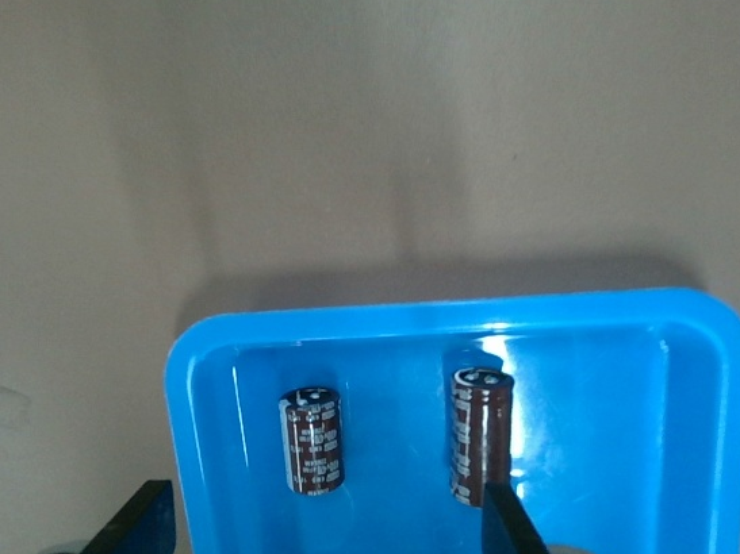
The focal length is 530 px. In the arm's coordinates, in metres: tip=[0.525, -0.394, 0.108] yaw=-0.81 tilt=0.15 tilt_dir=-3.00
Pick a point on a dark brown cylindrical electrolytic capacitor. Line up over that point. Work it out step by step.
Dark brown cylindrical electrolytic capacitor: pixel (310, 414)
Spot straight below the gripper: (360, 388)
Error right in the picture: about -0.021 m
Error up in the picture: about -0.003 m
Picture right, in the arm's axes = (cos(yaw), sin(yaw)) = (cos(-0.81), sin(-0.81)) = (0.689, -0.724)
Picture up, in the arm's axes = (-sin(yaw), cos(yaw)) = (0.724, 0.689)
Move = error right * picture right + error up * picture up = -0.021 * (0.689, -0.724) + (-0.003) * (0.724, 0.689) = (-0.017, 0.013) m
Target = tip + move = (0.525, -0.394) + (-0.017, 0.013) = (0.508, -0.381) m
Distance to move = sqrt((-0.017)^2 + 0.013^2) = 0.021 m
Already lined up (within 0.02 m)? 0.021 >= 0.02, so no
